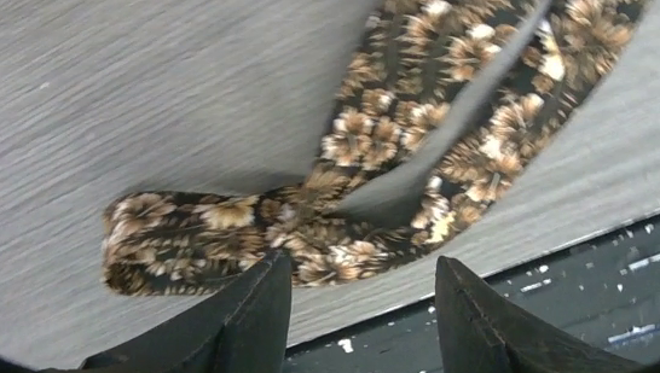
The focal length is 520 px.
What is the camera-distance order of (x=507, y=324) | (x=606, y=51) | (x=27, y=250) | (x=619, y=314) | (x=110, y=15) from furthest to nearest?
(x=27, y=250)
(x=619, y=314)
(x=110, y=15)
(x=606, y=51)
(x=507, y=324)

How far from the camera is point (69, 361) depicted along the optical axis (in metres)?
0.318

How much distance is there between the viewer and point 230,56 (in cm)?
24.0

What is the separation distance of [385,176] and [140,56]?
0.125m

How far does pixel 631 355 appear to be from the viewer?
267mm

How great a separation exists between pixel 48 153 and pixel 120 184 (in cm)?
3.7

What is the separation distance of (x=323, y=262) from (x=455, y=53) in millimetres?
116

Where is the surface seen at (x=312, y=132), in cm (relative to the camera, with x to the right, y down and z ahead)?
(-0.8, -2.5, 24.8)

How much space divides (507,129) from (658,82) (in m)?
0.070

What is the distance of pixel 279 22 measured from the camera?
23.2cm

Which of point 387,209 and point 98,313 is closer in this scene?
point 387,209

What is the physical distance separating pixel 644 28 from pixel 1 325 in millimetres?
370

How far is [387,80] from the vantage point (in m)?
0.222

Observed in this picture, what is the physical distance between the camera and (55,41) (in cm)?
24.8

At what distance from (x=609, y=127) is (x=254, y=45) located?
0.165m

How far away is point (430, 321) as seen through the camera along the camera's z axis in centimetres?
27.7

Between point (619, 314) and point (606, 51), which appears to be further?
point (619, 314)

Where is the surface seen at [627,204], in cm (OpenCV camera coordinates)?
(14.4, 0.9, 24.1)

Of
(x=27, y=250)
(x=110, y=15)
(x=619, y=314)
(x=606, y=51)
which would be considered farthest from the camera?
(x=27, y=250)

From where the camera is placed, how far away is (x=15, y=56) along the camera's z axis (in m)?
0.253

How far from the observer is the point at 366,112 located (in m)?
0.224

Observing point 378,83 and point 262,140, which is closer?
point 378,83

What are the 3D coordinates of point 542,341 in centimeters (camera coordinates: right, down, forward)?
(3.4, 2.5, 8.0)
